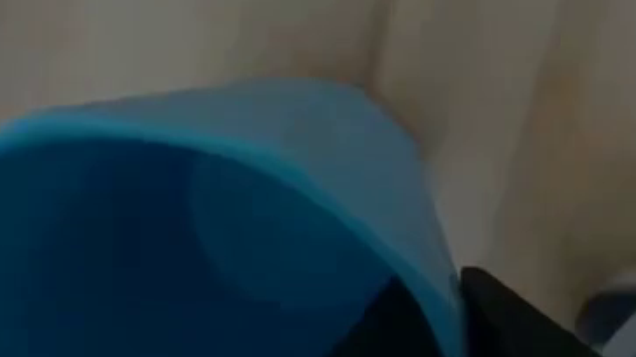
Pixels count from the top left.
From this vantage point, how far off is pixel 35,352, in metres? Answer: 0.118 m
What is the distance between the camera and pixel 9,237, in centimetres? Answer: 11.0 cm
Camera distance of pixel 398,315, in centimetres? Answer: 8.1 cm
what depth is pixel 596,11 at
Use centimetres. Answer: 14.7 cm
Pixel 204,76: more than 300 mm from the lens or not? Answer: no
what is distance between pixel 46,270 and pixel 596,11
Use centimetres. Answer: 14.6 cm
